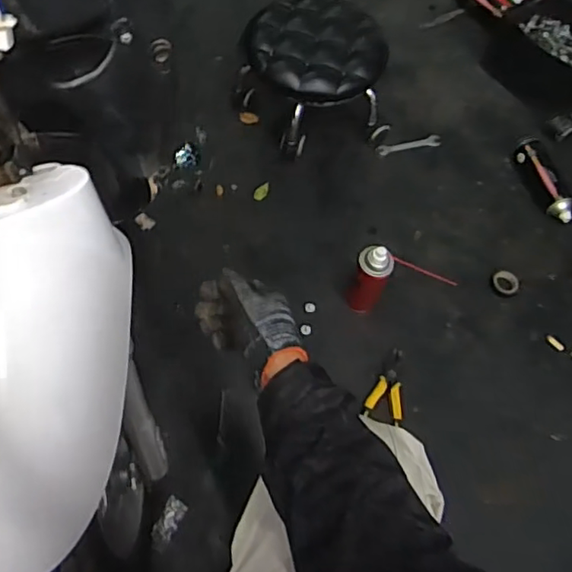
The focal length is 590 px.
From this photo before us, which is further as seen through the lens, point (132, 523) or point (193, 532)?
point (193, 532)

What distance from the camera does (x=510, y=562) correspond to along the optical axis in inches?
38.44

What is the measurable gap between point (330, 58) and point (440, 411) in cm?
68.0

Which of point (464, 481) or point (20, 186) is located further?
point (464, 481)

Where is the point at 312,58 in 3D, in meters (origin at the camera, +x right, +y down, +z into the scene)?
(0.049, -0.445, 1.128)

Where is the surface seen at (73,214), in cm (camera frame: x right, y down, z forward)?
(-19.2, -6.4, 51.3)

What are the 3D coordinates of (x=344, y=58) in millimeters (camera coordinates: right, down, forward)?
(109, -437, 1113)

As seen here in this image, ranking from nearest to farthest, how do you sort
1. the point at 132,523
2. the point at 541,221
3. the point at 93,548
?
the point at 93,548 → the point at 132,523 → the point at 541,221

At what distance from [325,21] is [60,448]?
3.159 ft

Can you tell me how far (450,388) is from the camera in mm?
1058

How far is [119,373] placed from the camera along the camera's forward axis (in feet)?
1.782

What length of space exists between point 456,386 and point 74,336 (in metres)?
0.737

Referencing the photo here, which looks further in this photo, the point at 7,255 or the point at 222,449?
the point at 222,449

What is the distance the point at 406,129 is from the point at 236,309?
0.877 metres

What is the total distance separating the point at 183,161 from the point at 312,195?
0.276 m

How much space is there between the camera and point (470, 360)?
3.521 feet

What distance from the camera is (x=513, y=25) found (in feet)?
4.319

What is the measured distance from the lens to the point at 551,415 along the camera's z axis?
1.051 m

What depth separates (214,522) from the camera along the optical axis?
2.980ft

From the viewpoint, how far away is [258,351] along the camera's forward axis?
22.92 inches

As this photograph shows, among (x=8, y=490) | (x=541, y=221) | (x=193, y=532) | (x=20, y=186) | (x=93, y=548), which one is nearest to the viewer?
(x=8, y=490)

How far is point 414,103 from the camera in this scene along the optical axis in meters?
1.312

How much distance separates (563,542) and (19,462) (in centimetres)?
86.1
